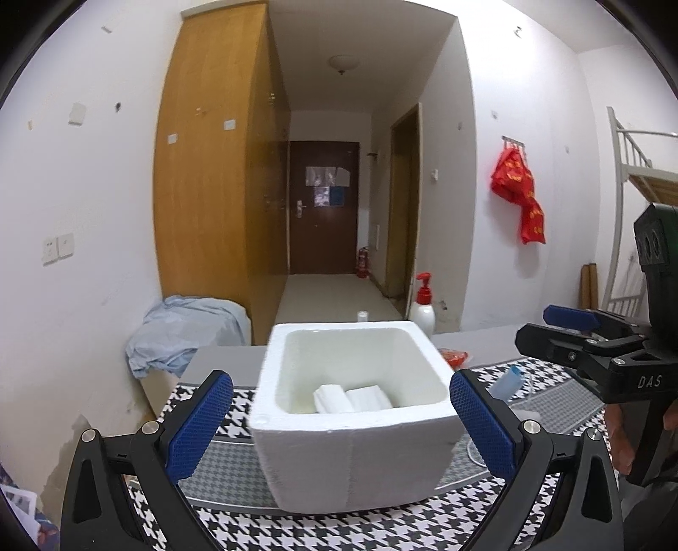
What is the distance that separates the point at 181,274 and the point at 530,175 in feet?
7.16

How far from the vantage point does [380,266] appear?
3296 mm

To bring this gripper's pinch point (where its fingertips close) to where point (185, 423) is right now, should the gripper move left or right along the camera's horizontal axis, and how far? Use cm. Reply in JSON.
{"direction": "left", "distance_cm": 5.2}

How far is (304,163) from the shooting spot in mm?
3457

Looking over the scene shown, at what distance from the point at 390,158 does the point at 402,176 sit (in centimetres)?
25.4

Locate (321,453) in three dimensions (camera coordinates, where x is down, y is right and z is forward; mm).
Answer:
(118, -14, 168)

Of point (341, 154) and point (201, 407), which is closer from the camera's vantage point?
point (201, 407)

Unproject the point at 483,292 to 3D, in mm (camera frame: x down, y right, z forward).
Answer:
(-19, 890, 1455)

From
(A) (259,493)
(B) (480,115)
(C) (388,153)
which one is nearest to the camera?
(A) (259,493)

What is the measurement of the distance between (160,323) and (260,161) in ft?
3.98

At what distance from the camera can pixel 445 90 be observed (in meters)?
1.31

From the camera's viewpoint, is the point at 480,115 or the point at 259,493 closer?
the point at 259,493

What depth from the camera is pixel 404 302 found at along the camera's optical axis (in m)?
2.80

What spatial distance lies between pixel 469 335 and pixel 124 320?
1.43 m

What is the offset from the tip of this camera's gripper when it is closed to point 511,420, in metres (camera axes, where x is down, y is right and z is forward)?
(0.008, 0.058, -0.064)

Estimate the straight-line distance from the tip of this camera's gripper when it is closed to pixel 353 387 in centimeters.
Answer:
22.7

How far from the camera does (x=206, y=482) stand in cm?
23.3

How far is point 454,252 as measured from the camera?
1562mm

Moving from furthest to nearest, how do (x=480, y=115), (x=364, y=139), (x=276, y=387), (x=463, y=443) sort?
1. (x=364, y=139)
2. (x=480, y=115)
3. (x=463, y=443)
4. (x=276, y=387)

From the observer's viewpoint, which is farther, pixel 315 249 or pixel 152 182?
pixel 315 249

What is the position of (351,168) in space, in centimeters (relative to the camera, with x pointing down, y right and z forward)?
(-187.7, 15.8, 355.7)

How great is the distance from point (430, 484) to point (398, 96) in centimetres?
311.5

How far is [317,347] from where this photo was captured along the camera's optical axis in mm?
316

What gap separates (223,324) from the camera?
1.18 m

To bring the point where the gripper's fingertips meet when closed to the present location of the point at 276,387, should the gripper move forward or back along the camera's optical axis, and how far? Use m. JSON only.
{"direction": "forward", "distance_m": 0.074}

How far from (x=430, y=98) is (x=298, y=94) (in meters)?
1.89

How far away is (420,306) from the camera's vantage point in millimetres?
427
